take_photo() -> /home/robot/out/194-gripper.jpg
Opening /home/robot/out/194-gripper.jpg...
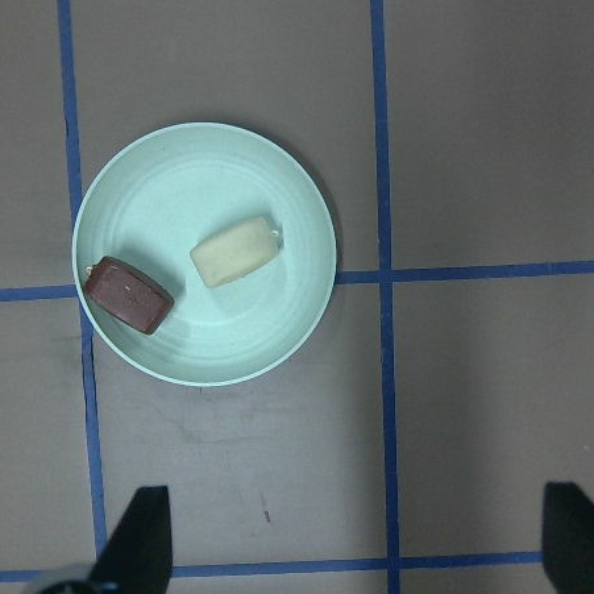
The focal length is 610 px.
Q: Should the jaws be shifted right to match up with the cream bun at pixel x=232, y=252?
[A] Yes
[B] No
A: [B]
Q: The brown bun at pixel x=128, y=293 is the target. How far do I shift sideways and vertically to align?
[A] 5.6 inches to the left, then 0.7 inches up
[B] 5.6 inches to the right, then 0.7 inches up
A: [A]
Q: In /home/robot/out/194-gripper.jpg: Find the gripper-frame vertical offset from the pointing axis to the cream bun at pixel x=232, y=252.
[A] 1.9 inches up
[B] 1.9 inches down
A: [A]
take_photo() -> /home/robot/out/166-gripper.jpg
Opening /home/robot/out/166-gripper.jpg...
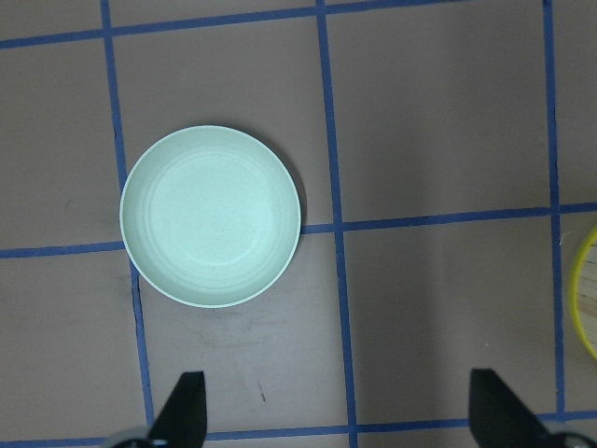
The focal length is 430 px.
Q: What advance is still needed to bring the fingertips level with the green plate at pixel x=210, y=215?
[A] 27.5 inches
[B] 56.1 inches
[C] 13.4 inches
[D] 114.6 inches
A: [C]
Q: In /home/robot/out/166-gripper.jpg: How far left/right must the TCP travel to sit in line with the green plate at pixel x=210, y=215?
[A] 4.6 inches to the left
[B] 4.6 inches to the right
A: [A]
